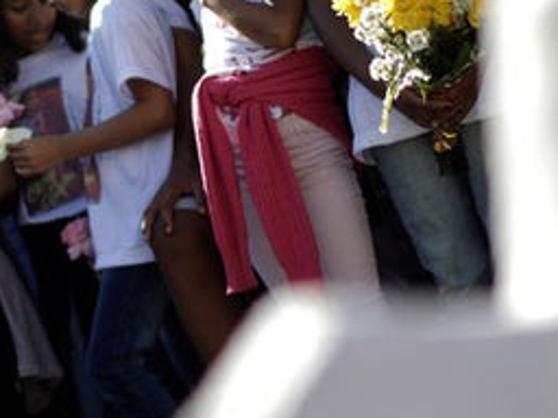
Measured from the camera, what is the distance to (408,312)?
58.0 inches

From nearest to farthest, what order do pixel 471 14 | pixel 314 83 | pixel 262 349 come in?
1. pixel 262 349
2. pixel 471 14
3. pixel 314 83

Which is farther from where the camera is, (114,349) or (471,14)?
(114,349)

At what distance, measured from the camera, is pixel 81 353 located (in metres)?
5.90

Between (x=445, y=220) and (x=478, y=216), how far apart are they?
11cm

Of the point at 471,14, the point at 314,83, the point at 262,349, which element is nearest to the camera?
the point at 262,349

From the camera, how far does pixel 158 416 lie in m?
5.28

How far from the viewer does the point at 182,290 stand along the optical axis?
5.11 metres

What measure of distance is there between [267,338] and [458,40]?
9.32ft

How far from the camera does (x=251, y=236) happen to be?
4.97m

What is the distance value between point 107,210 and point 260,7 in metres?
0.94

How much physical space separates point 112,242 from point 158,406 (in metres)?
0.51

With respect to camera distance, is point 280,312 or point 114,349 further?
point 114,349

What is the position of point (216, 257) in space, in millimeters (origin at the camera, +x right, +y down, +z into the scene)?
(-184, 145, 5164)

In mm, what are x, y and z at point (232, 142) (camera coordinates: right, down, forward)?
(-131, -186, 4887)

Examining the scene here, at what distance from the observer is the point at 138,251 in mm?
5248

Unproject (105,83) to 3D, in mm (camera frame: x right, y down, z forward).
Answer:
(-540, -391, 5426)

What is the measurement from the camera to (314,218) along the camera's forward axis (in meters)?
4.81

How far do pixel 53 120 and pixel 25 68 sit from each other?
275 mm

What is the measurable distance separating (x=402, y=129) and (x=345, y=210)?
14.9 inches

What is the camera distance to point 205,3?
4.80m

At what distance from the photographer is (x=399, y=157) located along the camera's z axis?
4566 mm
